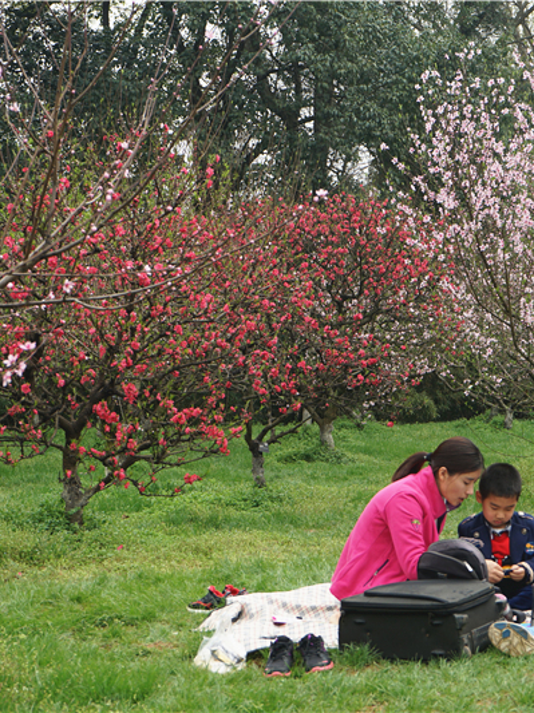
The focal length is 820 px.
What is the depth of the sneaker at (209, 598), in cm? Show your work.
Edges: (189, 610), (215, 587)
Real size across the view ≈ 25.8 cm
Size in pixels = sqrt((215 - 189)^2 + (610 - 587)^2) = 35 px
Distance = focal length * real size / size in pixels = 820 * 25.8 / 35 = 604.5 cm
